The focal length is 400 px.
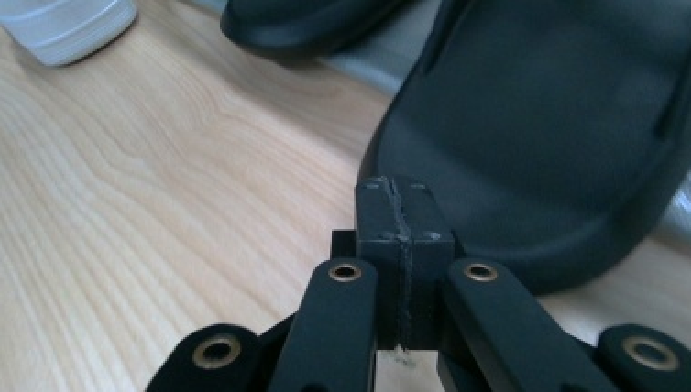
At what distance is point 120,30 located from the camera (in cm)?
29.0

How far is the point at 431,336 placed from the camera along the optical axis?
7.8 centimetres

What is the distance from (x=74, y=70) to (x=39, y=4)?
1.75 inches

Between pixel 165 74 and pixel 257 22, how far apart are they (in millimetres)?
94

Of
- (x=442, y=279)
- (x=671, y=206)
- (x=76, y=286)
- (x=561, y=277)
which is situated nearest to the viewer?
(x=442, y=279)

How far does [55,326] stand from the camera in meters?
0.171

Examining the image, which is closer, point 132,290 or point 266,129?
point 132,290

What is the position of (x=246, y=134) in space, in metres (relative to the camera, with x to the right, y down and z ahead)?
(-0.051, -0.032, 0.206)

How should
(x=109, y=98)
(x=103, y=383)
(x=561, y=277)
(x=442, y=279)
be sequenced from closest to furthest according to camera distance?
(x=442, y=279), (x=561, y=277), (x=103, y=383), (x=109, y=98)

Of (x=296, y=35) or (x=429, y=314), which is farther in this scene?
(x=296, y=35)

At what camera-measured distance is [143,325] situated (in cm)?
16.1

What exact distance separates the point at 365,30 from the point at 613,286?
0.156 metres

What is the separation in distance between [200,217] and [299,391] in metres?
0.149

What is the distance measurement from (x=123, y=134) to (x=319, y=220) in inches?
5.54

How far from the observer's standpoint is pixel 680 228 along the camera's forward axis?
125 mm

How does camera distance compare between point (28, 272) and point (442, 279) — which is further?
point (28, 272)

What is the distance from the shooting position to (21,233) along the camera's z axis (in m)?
0.208

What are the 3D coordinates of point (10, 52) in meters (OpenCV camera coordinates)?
(-0.272, -0.117, 0.326)

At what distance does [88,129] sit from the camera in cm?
24.2

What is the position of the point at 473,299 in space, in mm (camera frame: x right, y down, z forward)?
(20, 17, 63)

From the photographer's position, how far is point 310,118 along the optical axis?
0.660 ft

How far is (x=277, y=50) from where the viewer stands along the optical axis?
0.629 ft

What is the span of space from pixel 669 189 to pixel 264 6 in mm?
189
